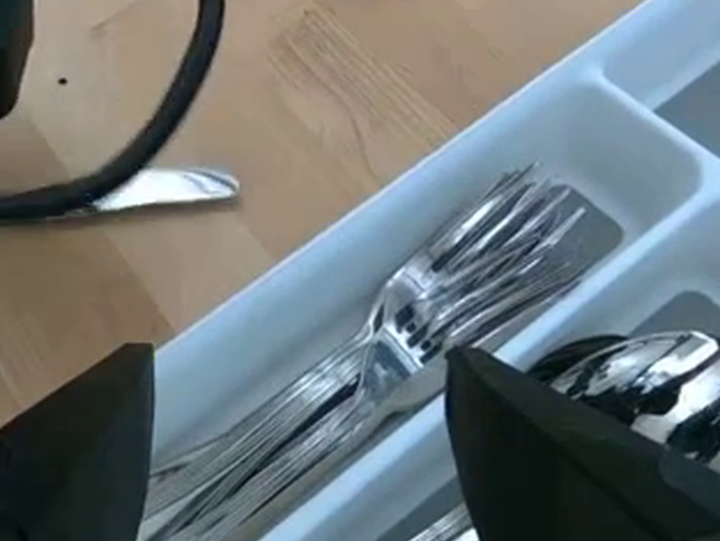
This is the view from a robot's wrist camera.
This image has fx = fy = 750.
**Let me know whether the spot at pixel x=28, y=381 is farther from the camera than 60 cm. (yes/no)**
No

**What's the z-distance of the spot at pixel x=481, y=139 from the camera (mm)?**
252

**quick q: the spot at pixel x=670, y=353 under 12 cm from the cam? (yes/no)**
No

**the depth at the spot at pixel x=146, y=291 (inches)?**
11.0

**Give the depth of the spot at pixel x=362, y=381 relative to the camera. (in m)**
0.239

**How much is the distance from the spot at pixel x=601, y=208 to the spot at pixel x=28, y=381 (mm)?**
220

